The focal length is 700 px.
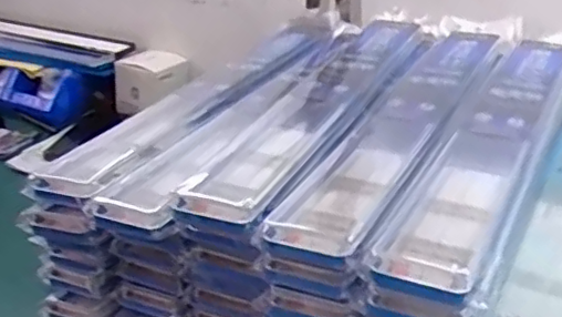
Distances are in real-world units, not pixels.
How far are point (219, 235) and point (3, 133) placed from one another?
1007 millimetres

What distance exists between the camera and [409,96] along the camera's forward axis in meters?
0.591

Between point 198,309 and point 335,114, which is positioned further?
point 335,114

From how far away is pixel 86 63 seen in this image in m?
1.415

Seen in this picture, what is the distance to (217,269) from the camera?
1.527 feet

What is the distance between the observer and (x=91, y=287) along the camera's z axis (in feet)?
1.793

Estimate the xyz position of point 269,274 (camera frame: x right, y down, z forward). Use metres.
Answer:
(-0.007, 0.068, 0.415)

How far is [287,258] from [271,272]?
0.047 ft

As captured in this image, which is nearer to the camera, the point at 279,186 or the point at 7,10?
the point at 279,186

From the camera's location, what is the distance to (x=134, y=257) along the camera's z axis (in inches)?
20.73

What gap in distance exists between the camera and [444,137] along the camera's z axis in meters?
0.522

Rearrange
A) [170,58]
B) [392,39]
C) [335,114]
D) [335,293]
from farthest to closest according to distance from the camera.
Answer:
1. [170,58]
2. [392,39]
3. [335,114]
4. [335,293]

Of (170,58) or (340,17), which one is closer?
(340,17)

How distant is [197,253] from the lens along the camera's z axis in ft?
1.512

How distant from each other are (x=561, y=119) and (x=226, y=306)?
1.241 ft

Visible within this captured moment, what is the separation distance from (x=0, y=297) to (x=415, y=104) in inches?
20.74

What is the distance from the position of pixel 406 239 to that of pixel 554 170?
0.236 meters

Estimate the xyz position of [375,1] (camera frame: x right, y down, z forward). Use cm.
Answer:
(12.2, -20.2, 90.8)

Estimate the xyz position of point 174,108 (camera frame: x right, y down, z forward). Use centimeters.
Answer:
(-10.0, -4.7, 65.8)

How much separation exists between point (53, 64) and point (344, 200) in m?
1.074

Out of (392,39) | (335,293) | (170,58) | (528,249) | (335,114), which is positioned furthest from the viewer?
(170,58)

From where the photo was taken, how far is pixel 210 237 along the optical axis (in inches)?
17.64

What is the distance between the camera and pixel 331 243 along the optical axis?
0.399 m
